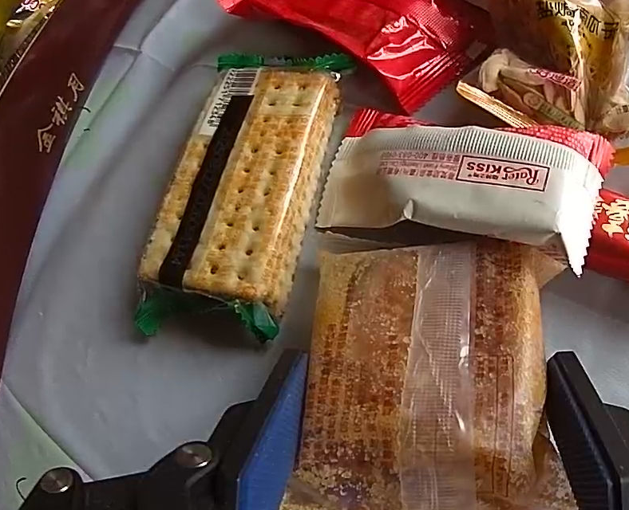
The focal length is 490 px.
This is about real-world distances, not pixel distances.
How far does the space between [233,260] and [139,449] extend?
7.4cm

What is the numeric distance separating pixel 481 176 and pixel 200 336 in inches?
4.05

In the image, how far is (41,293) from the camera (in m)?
0.191

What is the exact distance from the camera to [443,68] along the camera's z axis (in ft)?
0.570

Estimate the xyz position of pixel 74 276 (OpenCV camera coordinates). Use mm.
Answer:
(-101, 10, 188)

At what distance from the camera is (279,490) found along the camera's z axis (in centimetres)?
9.3

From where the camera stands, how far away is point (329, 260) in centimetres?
13.7

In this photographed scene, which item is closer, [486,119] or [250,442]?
[250,442]

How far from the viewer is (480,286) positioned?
0.378 feet

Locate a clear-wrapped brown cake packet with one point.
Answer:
[424,377]

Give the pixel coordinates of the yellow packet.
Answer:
[41,2]

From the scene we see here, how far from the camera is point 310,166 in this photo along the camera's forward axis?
0.534 feet

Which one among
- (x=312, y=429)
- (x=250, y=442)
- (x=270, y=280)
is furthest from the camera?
(x=270, y=280)

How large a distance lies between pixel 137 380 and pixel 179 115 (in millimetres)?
111

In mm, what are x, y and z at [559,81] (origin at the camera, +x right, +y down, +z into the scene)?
(77, -57, 137)

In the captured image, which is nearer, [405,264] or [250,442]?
[250,442]

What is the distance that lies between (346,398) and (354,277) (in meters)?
0.033

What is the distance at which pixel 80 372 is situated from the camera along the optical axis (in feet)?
0.553

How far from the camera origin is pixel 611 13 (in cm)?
14.1
